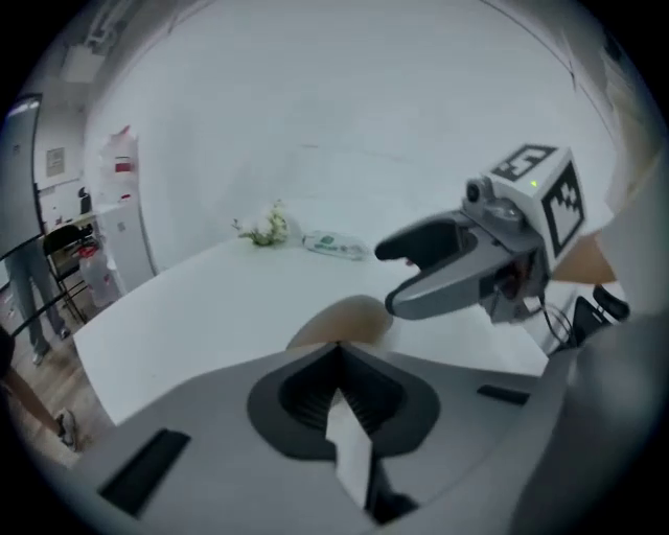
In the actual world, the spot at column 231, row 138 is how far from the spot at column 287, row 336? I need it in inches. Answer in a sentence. Between the spot at column 231, row 138 and the spot at column 287, row 336, the distance is 28.2 inches.
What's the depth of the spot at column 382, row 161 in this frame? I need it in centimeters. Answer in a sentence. From the lens, the spot at column 382, row 161 is about 41.6 centimeters away.
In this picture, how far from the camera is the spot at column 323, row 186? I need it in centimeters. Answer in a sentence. From the lens, the spot at column 323, row 186 is about 47.7 centimeters away.
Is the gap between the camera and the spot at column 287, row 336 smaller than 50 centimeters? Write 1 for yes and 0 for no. 1
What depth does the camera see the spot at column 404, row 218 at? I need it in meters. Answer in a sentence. The spot at column 404, row 218 lies at roughly 0.478 meters from the camera.
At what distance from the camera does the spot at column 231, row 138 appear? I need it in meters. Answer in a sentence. The spot at column 231, row 138 sits 0.431 meters from the camera.
